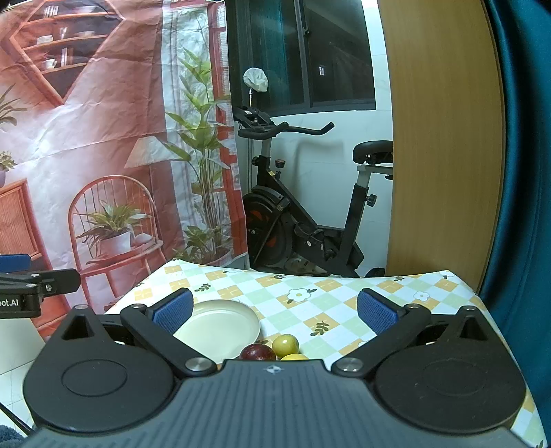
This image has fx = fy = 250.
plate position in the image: (220, 327)
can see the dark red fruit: yes
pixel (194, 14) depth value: 898 millimetres
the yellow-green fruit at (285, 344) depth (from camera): 393 millimetres
